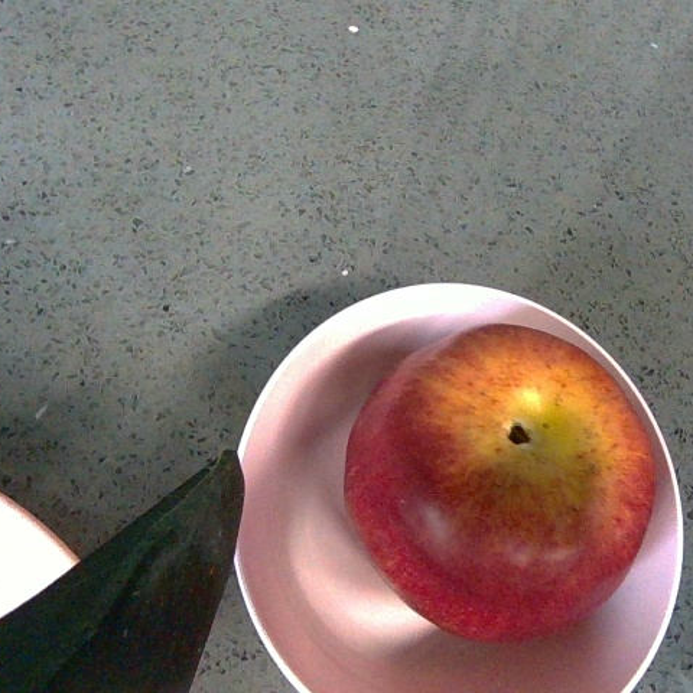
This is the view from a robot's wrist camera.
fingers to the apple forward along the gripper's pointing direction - 1.3 cm
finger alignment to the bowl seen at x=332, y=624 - left: 3.2 cm, down: 7.3 cm
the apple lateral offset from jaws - right: 0.8 cm
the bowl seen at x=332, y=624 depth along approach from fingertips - 2.1 cm
